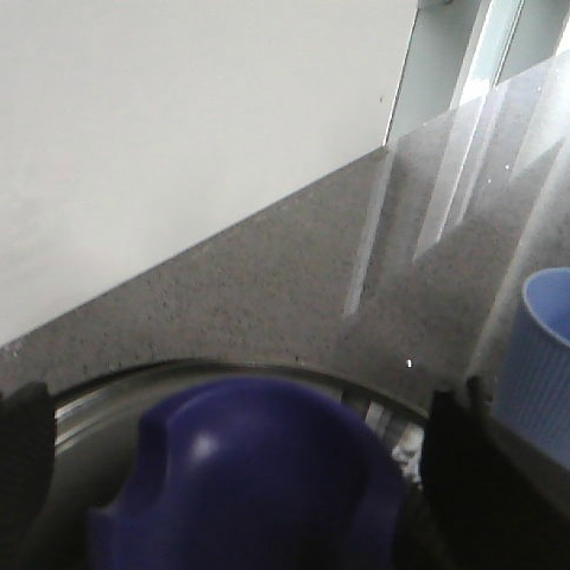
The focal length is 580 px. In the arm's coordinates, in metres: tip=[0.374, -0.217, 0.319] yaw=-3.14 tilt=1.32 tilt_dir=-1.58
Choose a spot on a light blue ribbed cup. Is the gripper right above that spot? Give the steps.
Light blue ribbed cup: pixel (559, 394)
Spot straight below the gripper: (238, 464)
Gap right in the picture ≈ 0.172 m
Gap up in the picture ≈ 0.133 m
Picture right, in the arm's axes = (cos(yaw), sin(yaw)) = (cos(-3.14), sin(-3.14)) = (-1.000, -0.002)
Picture up, in the arm's axes = (-sin(yaw), cos(yaw)) = (0.002, -1.000)
Move = gap right × picture right + gap up × picture up = 0.172 × (-1.000, -0.002) + 0.133 × (0.002, -1.000) = (-0.172, -0.133) m
New position = tip + move = (0.374, -0.217) + (-0.172, -0.133) = (0.202, -0.350) m
Length of the move = √((-0.172)² + (-0.133)²) = 0.217 m
Lined up (within 0.02 m)? 0.217 ≥ 0.02, so no
